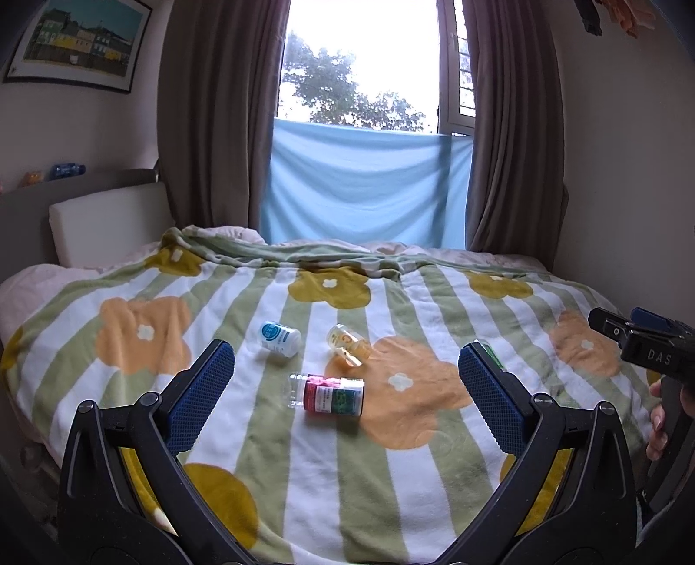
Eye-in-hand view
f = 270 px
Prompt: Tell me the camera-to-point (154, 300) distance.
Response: 54.4 centimetres

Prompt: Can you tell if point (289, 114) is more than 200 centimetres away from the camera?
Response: no

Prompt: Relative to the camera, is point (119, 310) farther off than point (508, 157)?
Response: no

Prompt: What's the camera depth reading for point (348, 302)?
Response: 72.8 centimetres

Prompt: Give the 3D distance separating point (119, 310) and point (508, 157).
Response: 156.4 centimetres

